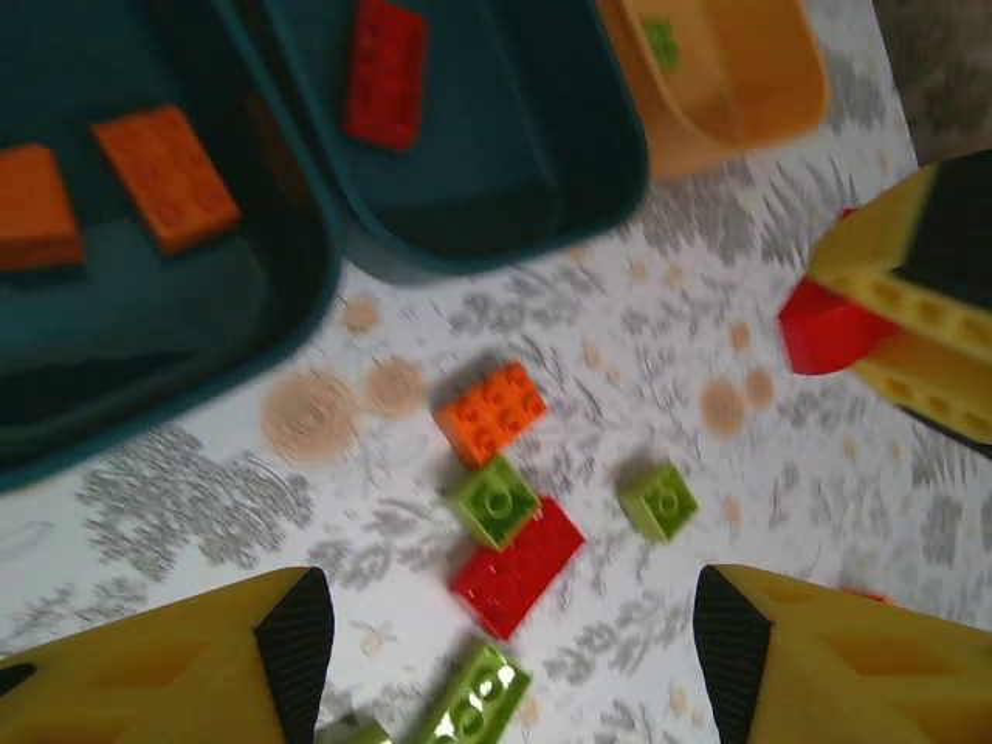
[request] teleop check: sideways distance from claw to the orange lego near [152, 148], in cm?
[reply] Left by 13.9 cm
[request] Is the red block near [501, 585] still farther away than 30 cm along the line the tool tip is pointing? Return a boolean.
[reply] False
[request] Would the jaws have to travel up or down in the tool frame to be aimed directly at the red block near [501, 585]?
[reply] Down
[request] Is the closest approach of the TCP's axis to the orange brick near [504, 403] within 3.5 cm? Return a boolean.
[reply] False
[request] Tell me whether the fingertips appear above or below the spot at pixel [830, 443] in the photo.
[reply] Below
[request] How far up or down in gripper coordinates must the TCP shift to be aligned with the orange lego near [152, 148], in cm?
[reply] Up by 4.9 cm
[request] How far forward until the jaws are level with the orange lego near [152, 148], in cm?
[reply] 18.0 cm
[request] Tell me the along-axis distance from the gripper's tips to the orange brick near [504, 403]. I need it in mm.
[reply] 189 mm
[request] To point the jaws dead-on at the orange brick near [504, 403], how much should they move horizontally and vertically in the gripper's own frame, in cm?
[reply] Left by 0.1 cm, down by 7.0 cm
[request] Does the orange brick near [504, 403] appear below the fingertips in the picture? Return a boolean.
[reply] False
